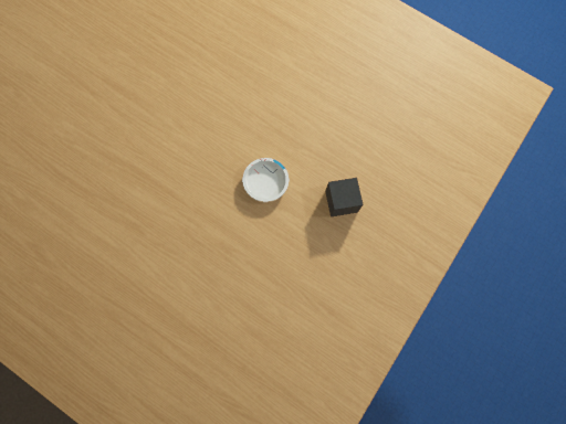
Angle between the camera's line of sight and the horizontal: 74 degrees
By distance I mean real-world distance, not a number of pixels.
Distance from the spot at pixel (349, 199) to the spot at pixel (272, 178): 145 millimetres
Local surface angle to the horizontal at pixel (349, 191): 0 degrees
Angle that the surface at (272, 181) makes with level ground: 0 degrees
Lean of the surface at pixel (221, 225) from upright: 90 degrees
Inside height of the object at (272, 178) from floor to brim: 15 millimetres
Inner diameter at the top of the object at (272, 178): 70 millimetres
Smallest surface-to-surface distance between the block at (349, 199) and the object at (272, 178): 66 millimetres
